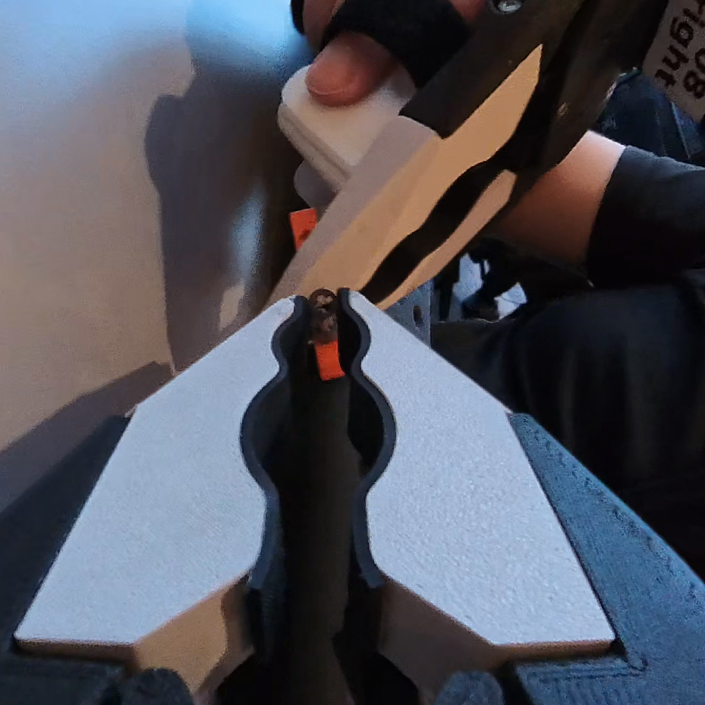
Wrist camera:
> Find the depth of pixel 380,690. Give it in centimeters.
19.2 centimeters.
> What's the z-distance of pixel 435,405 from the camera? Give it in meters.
0.098 meters.
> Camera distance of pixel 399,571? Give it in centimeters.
7.1 centimeters.
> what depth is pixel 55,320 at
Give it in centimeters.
13.8 centimeters.
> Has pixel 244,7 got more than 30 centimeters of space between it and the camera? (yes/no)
No.
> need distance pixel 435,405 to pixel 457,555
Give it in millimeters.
29 millimeters.
